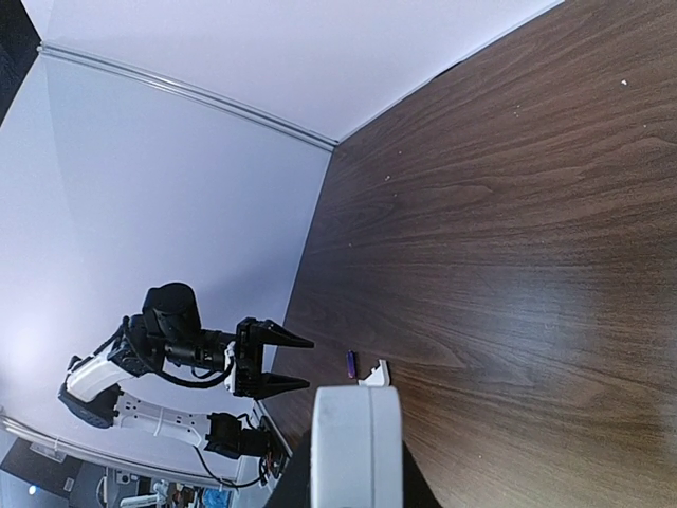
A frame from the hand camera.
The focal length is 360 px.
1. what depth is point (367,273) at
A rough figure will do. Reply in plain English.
It's about 56 centimetres away.
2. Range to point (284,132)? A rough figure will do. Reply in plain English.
Around 96 centimetres.
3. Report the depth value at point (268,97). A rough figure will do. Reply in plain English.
Estimated at 84 centimetres.
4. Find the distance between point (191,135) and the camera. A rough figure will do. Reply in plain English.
Estimated at 86 centimetres.
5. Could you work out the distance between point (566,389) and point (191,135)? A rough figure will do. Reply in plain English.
Straight line: 95 centimetres.
